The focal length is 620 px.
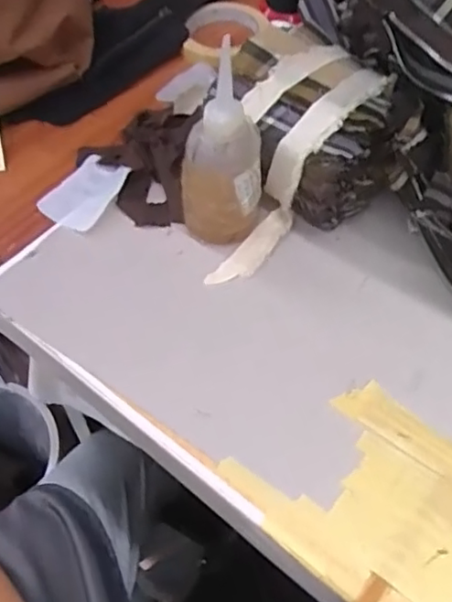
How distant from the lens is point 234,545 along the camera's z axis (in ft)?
2.280

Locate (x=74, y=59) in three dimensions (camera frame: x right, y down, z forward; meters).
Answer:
(-0.155, -0.244, 0.637)

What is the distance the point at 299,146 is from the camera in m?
0.489

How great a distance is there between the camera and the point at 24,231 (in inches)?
21.43

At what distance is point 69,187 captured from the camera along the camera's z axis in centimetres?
57.8

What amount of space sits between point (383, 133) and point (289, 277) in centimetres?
13.3

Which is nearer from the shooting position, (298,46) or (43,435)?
(298,46)

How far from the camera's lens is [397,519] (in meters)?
0.394

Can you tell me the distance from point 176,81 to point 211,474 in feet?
1.460

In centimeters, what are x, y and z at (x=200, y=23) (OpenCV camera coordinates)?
(-3.0, -31.4, 72.1)

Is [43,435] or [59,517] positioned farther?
[43,435]

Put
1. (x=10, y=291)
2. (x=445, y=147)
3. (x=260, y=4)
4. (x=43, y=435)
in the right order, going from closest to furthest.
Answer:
1. (x=445, y=147)
2. (x=10, y=291)
3. (x=260, y=4)
4. (x=43, y=435)

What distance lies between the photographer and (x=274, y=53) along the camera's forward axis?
0.536 metres

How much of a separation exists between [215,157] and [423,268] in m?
0.192

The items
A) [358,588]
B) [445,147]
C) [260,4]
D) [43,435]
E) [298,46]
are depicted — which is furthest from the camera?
[43,435]

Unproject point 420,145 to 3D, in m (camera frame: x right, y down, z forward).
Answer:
(0.140, -0.112, 0.462)

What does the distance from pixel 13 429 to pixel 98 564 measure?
0.477 metres

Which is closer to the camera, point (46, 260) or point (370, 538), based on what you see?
point (370, 538)

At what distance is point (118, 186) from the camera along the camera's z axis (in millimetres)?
562

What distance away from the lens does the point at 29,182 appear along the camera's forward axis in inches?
22.93

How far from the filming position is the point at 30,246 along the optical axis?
52.9cm

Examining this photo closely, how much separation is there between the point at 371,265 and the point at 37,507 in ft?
1.299

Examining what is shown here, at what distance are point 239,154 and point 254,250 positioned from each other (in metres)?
0.088
